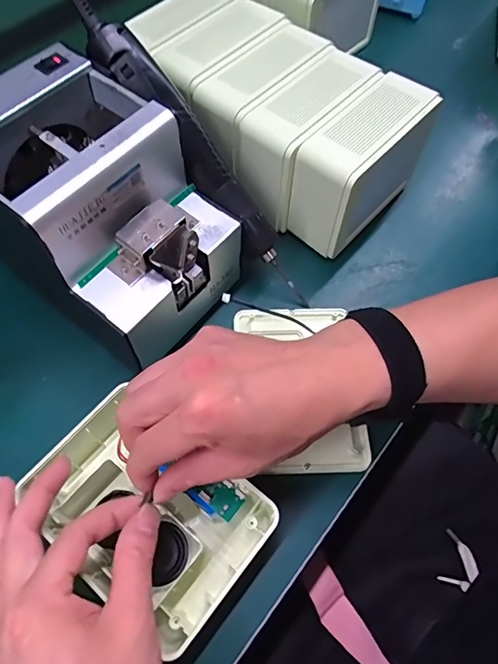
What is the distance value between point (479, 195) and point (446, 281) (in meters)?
0.122

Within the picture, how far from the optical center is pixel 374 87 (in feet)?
1.308

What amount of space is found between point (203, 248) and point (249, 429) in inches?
6.14

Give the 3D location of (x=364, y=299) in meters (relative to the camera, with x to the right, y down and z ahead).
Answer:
(0.105, -0.029, 0.420)

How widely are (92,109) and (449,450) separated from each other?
1.543ft

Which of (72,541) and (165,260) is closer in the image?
(72,541)

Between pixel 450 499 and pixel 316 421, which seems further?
pixel 450 499

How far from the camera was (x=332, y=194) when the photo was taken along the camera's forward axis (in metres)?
0.366

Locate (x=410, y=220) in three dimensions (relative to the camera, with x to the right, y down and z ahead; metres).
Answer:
(0.162, -0.111, 0.460)

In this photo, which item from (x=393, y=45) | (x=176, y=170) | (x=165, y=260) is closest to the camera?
(x=165, y=260)

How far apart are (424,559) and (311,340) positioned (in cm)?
29.1

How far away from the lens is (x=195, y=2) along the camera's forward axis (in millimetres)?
452

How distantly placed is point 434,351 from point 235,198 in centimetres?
19.7

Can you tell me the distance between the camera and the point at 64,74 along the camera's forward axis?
32.4cm

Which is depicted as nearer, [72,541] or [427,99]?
[72,541]

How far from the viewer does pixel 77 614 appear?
8.63 inches

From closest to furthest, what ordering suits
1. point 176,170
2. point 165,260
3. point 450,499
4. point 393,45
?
1. point 165,260
2. point 176,170
3. point 450,499
4. point 393,45

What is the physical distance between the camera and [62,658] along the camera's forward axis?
20.3cm

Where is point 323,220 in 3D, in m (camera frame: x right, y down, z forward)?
(0.064, -0.096, 0.396)

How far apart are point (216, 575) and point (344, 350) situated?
18.3cm

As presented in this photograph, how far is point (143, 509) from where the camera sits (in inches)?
10.67

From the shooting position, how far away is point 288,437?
249 mm

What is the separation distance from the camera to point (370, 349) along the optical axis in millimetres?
262
